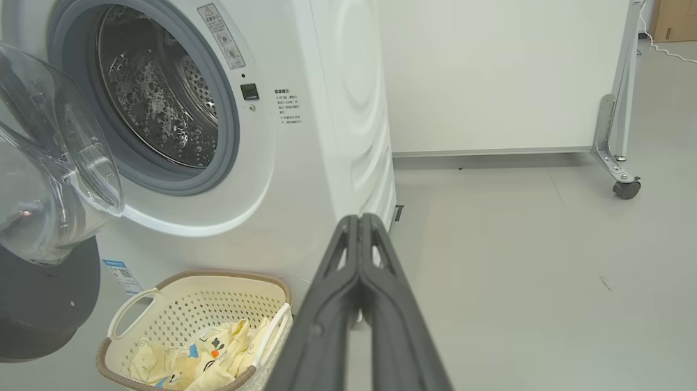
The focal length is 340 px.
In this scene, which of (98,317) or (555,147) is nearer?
(98,317)

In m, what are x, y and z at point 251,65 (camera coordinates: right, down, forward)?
(-0.126, -0.169, 0.449)

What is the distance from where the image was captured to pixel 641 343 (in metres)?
0.561

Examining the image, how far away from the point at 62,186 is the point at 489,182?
101.1 cm

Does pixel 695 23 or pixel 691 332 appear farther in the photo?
pixel 695 23

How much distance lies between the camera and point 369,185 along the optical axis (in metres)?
0.696

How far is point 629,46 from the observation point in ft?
2.814

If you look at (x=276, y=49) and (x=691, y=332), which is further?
(x=691, y=332)

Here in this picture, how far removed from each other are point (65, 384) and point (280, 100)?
2.348 feet

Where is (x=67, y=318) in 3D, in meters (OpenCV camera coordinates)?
(-0.309, 0.136, 0.389)

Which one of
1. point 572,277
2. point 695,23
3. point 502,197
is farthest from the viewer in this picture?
point 695,23

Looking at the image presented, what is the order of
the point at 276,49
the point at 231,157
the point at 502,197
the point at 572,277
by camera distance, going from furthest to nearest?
the point at 502,197, the point at 572,277, the point at 231,157, the point at 276,49

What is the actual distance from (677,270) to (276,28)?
870 millimetres

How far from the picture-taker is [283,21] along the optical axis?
1.285 feet

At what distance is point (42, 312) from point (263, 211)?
287mm

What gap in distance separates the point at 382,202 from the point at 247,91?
1.392 feet

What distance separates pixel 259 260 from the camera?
0.638 metres

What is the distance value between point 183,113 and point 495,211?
0.791m

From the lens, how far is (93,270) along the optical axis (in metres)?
0.471

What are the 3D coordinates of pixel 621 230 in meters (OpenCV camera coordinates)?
(0.648, 0.085, 0.791)

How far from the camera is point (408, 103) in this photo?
3.478ft

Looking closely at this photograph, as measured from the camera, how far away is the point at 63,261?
421mm

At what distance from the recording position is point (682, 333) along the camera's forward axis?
0.557 meters
